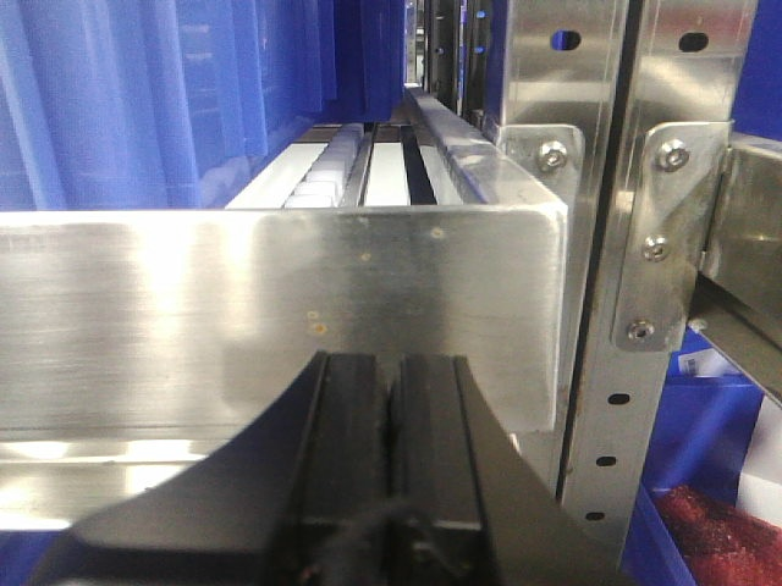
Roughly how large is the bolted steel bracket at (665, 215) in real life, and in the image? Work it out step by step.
Actual span ≈ 12.2 cm
Edges: (633, 350), (688, 122)
Apparent span = √((688 - 633)² + (350 - 122)²) = 235 px
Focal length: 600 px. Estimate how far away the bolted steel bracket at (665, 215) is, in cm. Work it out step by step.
Depth = focal length · actual span / apparent span = 600 · 12.2 / 235 = 31.1 cm
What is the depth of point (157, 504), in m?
0.063
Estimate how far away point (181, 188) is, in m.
0.213
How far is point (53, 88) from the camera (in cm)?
17.9
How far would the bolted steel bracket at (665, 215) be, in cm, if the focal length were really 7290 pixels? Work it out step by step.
Depth = focal length · actual span / apparent span = 7290 · 12.2 / 235 = 378.5 cm
